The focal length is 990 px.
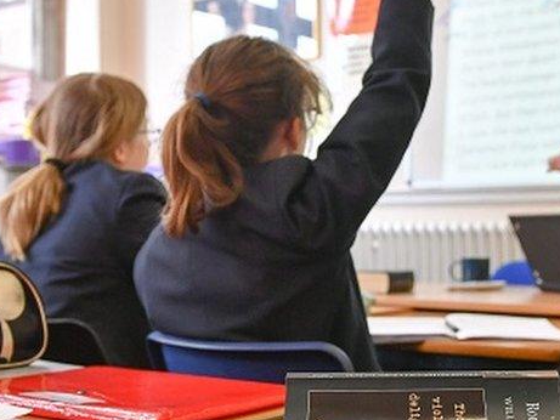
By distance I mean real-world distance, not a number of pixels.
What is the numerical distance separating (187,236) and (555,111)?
111 inches

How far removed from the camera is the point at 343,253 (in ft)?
4.81

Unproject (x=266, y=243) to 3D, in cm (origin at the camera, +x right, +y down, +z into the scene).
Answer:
(-2, 5, 145)

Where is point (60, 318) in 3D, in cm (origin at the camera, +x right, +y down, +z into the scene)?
(-39, 19, 182)

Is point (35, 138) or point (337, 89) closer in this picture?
point (35, 138)

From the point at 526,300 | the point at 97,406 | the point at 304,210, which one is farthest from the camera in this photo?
the point at 526,300

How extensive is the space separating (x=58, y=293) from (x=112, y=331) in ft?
0.41

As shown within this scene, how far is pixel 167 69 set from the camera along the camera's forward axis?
17.8ft

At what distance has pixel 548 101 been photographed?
4018mm

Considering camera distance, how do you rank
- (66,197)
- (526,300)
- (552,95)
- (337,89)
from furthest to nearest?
(337,89) > (552,95) > (526,300) > (66,197)

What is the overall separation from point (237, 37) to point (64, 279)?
62 cm

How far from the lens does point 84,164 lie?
2055 millimetres

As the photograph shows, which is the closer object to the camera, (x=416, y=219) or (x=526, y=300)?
(x=526, y=300)

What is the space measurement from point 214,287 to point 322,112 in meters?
0.36

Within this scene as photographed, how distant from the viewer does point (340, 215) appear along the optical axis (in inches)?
55.1

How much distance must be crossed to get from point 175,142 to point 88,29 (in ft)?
13.7

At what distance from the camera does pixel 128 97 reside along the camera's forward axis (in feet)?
7.01

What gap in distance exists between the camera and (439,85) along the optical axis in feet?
14.3

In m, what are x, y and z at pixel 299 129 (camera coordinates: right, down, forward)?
(0.03, -0.13, 1.60)

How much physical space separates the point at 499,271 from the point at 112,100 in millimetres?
1690

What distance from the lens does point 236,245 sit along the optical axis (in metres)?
1.47

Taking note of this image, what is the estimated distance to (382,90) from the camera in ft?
4.72

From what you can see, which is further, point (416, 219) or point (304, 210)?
point (416, 219)
